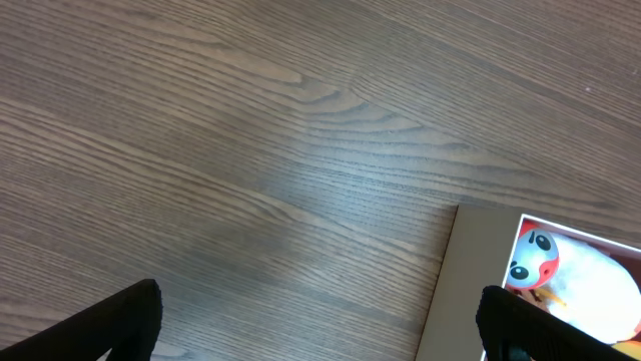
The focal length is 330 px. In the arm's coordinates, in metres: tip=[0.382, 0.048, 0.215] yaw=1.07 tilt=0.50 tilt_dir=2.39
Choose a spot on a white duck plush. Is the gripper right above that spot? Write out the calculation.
White duck plush: pixel (588, 291)
Spot straight below the gripper: (289, 221)
Error right in the picture ≈ 0.266 m
Error up in the picture ≈ -0.056 m
Picture right, in the arm's axes = (cos(yaw), sin(yaw)) = (cos(1.07), sin(1.07)) = (0.480, 0.877)
Picture up, in the arm's axes = (-sin(yaw), cos(yaw)) = (-0.877, 0.480)
Move = error right · picture right + error up · picture up = 0.266 · (0.480, 0.877) + (-0.056) · (-0.877, 0.480) = (0.177, 0.206) m
New position = tip + move = (0.382, 0.048) + (0.177, 0.206) = (0.559, 0.254) m
Distance to move = √(0.177² + 0.206²) = 0.272 m
Lined up (within 0.02 m)? 0.272 ≥ 0.02, so no
